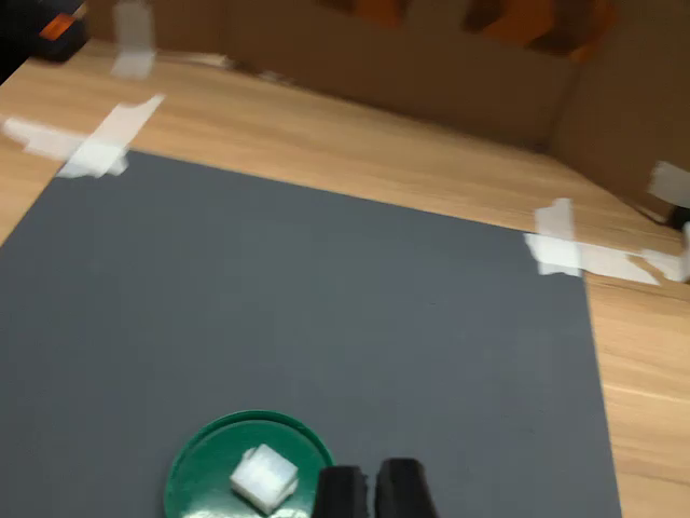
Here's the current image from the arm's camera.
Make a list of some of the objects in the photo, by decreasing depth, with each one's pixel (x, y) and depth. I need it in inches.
- white tape strip: [133, 18]; 24.1 in
- cardboard box: [610, 105]; 21.4 in
- white tape strip: [102, 152]; 20.5 in
- white tape strip: [49, 141]; 20.4 in
- white tape strip: [555, 249]; 20.2 in
- dark gray mat: [154, 302]; 16.5 in
- green round lid: [197, 484]; 13.2 in
- white cube: [263, 477]; 12.9 in

